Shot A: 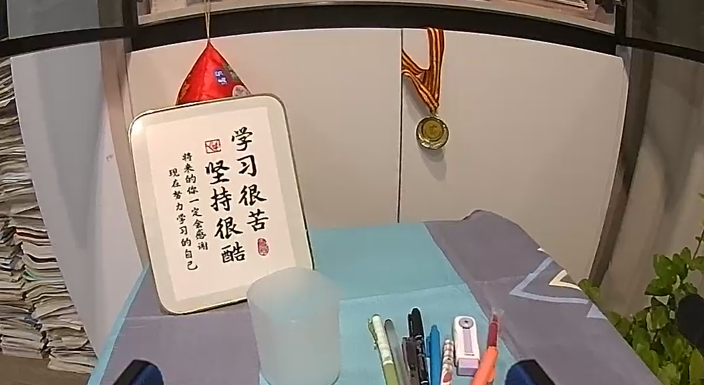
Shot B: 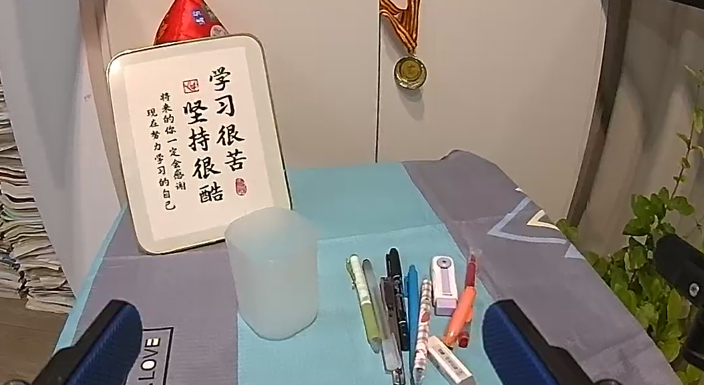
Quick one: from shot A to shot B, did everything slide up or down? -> up
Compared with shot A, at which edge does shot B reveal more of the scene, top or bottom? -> bottom
